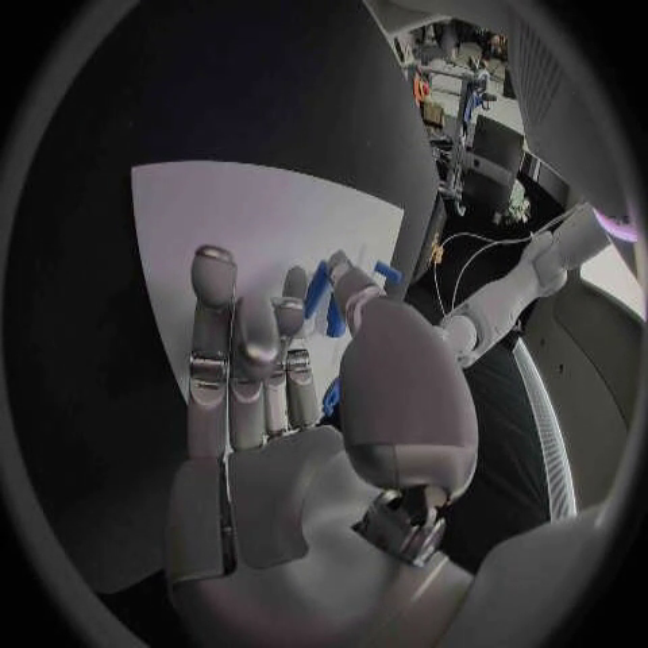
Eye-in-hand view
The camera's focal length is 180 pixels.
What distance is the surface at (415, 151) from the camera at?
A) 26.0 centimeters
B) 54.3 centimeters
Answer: A
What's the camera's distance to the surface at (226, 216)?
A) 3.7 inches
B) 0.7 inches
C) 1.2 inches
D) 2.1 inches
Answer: A
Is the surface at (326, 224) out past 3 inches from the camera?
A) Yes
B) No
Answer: A
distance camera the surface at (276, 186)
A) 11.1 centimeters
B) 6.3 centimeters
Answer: A
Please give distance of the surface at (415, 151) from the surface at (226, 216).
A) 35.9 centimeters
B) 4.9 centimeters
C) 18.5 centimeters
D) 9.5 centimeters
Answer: A
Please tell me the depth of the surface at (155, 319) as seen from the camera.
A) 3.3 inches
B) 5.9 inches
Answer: A
